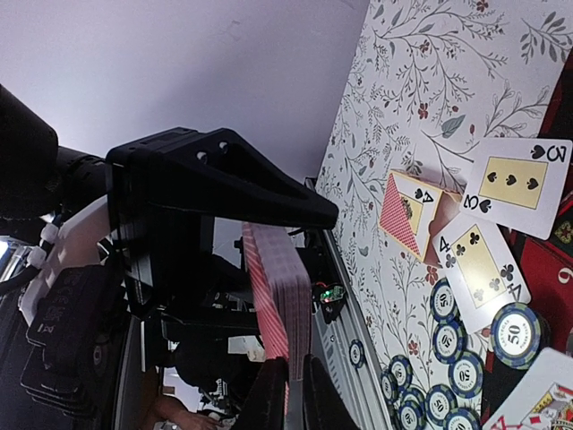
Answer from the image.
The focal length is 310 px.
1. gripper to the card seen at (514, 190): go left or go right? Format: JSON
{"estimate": "right"}
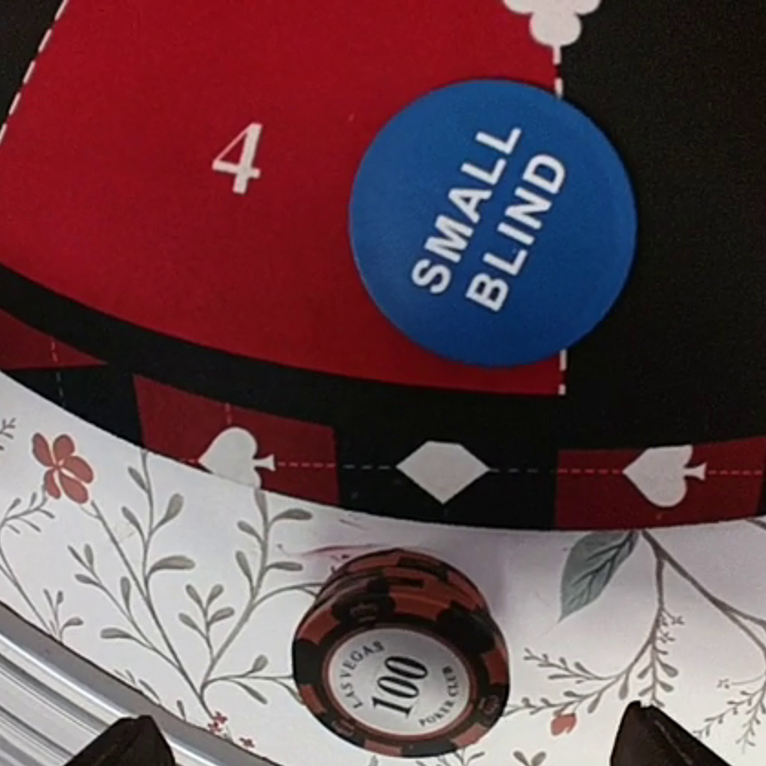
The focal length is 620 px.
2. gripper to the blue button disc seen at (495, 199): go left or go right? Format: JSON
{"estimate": "right"}
